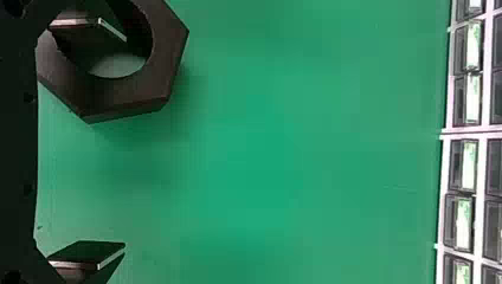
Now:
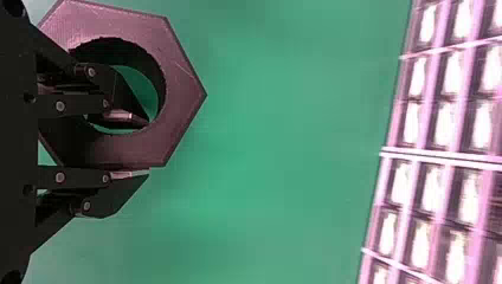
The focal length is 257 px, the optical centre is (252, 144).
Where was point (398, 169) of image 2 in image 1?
[463, 151]
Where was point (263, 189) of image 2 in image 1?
[314, 185]
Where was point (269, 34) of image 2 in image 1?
[301, 28]
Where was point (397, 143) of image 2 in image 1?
[457, 123]
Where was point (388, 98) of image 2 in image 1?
[440, 76]
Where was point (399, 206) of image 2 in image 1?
[472, 192]
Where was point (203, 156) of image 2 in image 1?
[249, 157]
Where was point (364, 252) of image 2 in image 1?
[436, 248]
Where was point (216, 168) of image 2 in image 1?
[263, 167]
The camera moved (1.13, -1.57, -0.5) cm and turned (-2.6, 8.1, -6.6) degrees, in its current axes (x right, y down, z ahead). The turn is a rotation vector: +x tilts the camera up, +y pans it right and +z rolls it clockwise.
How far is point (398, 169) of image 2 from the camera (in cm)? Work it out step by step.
In image 1: (463, 151)
Lens distortion: small
With the camera's turn undone = (463, 151) rotated by (2.6, -8.1, 6.6) degrees = (407, 159)
Disparity in y = 159 - 169 = -10 px
Pixels from centre = 159 - 144 = 15 px
Depth = (focal length · move down - pixels from centre · move ahead) / disparity = (257 · (-1.57) - 15 · (-0.5)) / (-10) = (-403.49 - (-7.5)) / (-10) = -395.99 / (-10) = 39.6 cm
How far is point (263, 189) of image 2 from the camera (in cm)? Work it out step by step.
In image 1: (314, 185)
Lens distortion: small
With the camera's turn undone = (314, 185) rotated by (2.6, -8.1, 6.6) degrees = (272, 177)
Disparity in y = 177 - 189 = -12 px
Pixels from centre = 177 - 144 = 33 px
Depth = (focal length · move down - pixels from centre · move ahead) / disparity = (257 · (-1.57) - 33 · (-0.5)) / (-12) = (-403.49 - (-16.5)) / (-12) = -386.99 / (-12) = 32.2 cm
